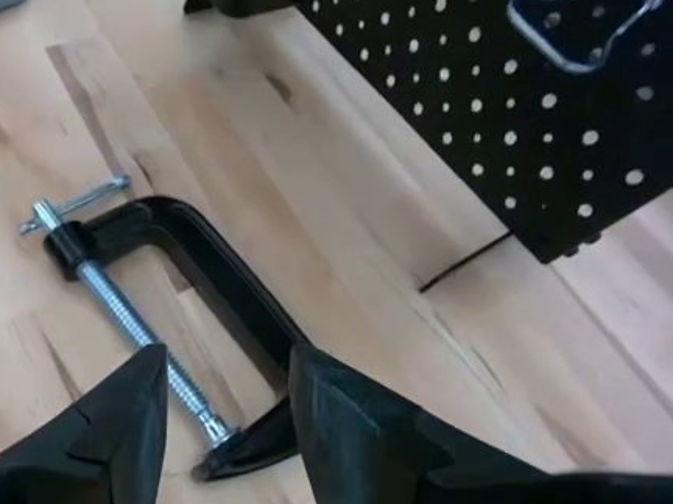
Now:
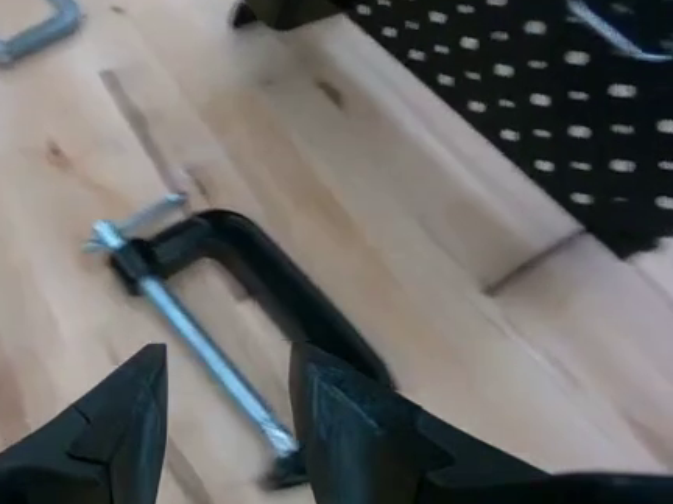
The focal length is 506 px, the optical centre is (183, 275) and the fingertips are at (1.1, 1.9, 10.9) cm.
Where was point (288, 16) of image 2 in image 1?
[242, 4]
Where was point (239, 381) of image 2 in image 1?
[176, 372]
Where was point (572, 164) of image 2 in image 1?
[503, 169]
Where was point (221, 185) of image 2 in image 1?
[166, 172]
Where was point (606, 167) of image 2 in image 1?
[535, 174]
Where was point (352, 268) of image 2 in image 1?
[292, 261]
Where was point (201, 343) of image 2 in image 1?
[139, 332]
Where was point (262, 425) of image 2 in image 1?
[198, 416]
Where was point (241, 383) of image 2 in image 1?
[178, 374]
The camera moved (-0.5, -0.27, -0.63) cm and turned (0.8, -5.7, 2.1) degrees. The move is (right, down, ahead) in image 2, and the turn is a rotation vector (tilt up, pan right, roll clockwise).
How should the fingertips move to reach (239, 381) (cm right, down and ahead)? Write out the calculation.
Same point in image 1: (176, 372)
Lens distortion: small
Corrected for the turn = (176, 372) rotated by (-0.8, 5.7, -2.1) degrees = (230, 379)
Disparity in x = 230 - 239 = -9 px, too small to triangulate
Depth ≈ 23.7 cm
Right of the camera = (x - centre x) * depth / focal length = (239 - 183) * 23.7 / 506 = 2.6 cm
Down from the camera = (y - centre y) * depth / focal length = (381 - 275) * 23.7 / 506 = 5.0 cm
Offset = (right, down, depth) - fingertips = (2.6, 5.0, 23.7) - (1.1, 1.9, 10.9) = (1.5, 3.1, 12.8) cm
Would the fingertips close on that exact spot? no
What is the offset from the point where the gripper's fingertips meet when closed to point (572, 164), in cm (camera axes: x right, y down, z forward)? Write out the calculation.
Same point in image 1: (503, 169)
Lens distortion: small
Corrected for the turn = (503, 169) rotated by (-0.8, 5.7, -2.1) degrees = (573, 156)
Disparity in y = 156 - 164 = -8 px, too small to triangulate
Depth ≈ 26.5 cm
Right of the camera ≈ 20.7 cm
Down from the camera ≈ -5.9 cm
Offset = (right, down, depth) - fingertips = (20.7, -5.9, 26.5) - (1.1, 1.9, 10.9) = (19.6, -7.8, 15.6) cm
Would the fingertips close on that exact spot? no
